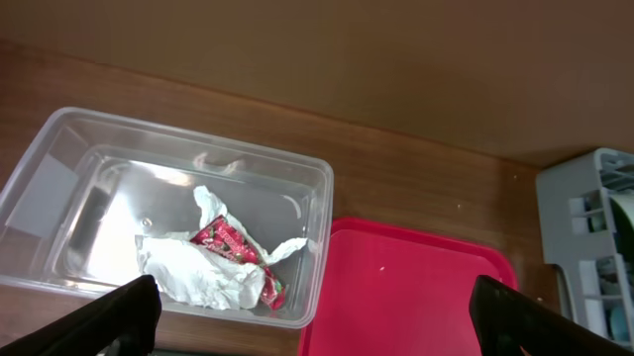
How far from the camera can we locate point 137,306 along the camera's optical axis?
0.276 feet

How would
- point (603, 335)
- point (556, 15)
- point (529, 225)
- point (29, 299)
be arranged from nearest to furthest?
point (556, 15)
point (29, 299)
point (603, 335)
point (529, 225)

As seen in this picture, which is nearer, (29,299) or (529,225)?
(29,299)

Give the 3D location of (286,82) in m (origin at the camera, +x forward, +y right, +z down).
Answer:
(0.461, -0.045, -0.138)

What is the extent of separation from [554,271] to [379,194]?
0.300 meters

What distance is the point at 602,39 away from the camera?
12.71 inches

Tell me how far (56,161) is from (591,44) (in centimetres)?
59.1

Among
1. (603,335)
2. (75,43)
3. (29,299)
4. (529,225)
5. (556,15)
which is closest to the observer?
(556,15)

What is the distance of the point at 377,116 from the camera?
19.79 inches

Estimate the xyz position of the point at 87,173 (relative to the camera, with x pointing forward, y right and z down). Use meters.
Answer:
(0.412, -0.298, -0.007)

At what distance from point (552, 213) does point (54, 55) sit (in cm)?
80.9

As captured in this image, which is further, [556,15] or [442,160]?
[442,160]

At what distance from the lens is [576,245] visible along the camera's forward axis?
1.502ft

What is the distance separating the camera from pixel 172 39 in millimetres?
413

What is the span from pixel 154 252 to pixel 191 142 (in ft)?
0.424

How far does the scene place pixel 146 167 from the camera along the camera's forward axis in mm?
436

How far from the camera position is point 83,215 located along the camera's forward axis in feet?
1.319

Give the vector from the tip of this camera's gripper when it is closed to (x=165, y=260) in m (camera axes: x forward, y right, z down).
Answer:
(0.251, -0.164, 0.055)

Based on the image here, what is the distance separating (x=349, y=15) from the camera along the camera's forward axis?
34.2 cm

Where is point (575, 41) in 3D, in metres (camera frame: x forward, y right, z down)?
(0.330, 0.267, -0.143)

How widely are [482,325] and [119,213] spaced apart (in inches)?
17.35

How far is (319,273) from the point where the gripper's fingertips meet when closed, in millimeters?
243

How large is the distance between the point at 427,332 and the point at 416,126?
301mm

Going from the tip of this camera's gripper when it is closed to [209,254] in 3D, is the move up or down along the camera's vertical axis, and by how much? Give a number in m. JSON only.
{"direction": "down", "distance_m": 0.052}

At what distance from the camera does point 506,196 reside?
532mm

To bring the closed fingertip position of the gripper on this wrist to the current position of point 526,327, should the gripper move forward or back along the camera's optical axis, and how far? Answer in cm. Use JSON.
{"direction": "back", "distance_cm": 2.5}
